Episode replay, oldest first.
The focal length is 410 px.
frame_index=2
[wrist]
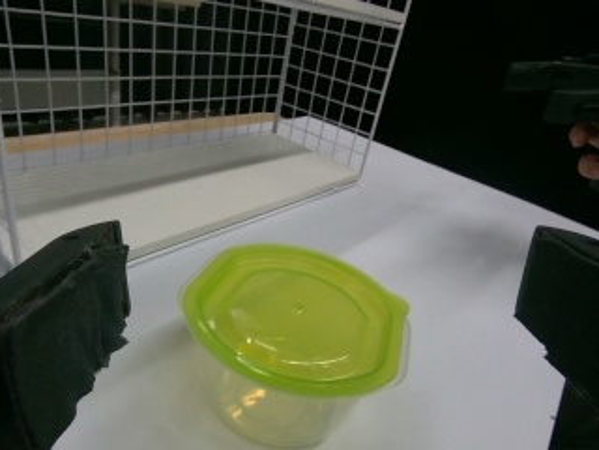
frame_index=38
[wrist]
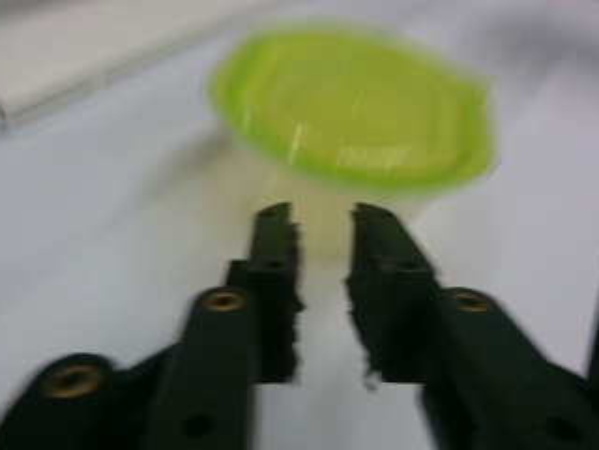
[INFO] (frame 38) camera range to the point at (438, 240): 8 inches
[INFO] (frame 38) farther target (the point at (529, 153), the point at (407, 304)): the point at (529, 153)
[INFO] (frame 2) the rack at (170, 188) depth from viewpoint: 15 inches
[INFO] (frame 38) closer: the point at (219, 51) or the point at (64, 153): the point at (64, 153)
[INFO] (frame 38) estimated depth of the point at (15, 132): 8 inches
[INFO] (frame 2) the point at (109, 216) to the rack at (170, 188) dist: 3 inches
